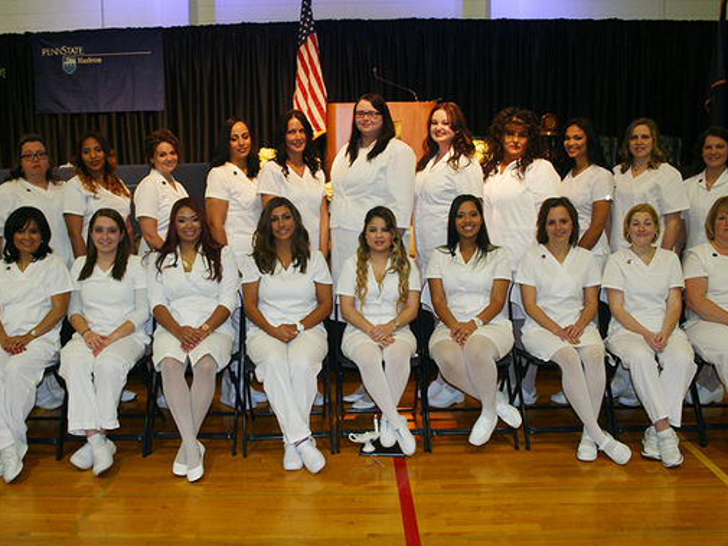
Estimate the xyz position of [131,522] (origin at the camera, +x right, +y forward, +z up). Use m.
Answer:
(-0.97, 3.15, -1.04)

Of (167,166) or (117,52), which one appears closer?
(167,166)

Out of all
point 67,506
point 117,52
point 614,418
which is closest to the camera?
point 67,506

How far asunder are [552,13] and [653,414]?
640 cm

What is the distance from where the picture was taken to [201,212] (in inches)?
151

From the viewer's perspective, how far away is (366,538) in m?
3.01

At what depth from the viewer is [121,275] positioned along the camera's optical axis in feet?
12.7

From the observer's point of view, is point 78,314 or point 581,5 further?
point 581,5

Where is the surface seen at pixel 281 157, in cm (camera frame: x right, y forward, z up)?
(-48, 437, 67)

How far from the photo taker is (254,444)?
3.97 m

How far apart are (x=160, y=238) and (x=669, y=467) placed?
3007mm

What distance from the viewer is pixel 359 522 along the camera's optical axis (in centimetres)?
314

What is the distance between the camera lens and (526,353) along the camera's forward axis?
13.0 feet

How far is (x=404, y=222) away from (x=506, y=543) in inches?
74.7

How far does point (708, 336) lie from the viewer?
391cm

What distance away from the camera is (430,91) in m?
8.90

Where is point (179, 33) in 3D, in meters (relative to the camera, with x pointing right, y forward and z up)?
(-2.15, 8.73, 2.79)

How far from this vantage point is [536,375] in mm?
5030

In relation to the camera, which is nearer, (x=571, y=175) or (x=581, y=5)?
(x=571, y=175)

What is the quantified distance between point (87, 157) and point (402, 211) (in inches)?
74.4

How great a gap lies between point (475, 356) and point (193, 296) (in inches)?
57.6

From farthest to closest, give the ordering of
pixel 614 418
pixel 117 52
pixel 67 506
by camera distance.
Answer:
1. pixel 117 52
2. pixel 614 418
3. pixel 67 506

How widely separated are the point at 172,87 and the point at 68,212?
4.90m
